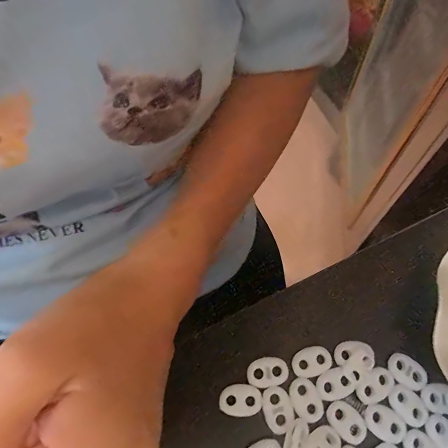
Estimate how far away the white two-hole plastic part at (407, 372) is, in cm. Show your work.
Edge pixels: (388, 358), (425, 385)
Physical span ≈ 2.6 cm
Apparent span = √((425 - 388)² + (385 - 358)²) = 46 px
Focal length ≈ 340 px
Distance from the camera = focal length × physical span / apparent span = 340 × 2.6 / 46 = 19.2 cm
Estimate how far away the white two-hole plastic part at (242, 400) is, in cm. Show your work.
Edge pixels: (219, 400), (261, 400)
Physical span ≈ 2.3 cm
Apparent span = 261 - 219 = 42 px
Distance from the camera = focal length × physical span / apparent span = 340 × 2.3 / 42 = 18.6 cm
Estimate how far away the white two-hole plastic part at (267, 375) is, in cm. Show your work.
Edge pixels: (246, 372), (288, 372)
Physical span ≈ 2.3 cm
Apparent span = 288 - 246 = 42 px
Distance from the camera = focal length × physical span / apparent span = 340 × 2.3 / 42 = 18.6 cm
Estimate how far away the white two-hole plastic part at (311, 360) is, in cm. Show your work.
Edge pixels: (291, 362), (332, 362)
Physical span ≈ 2.3 cm
Apparent span = 332 - 291 = 41 px
Distance from the camera = focal length × physical span / apparent span = 340 × 2.3 / 41 = 19.1 cm
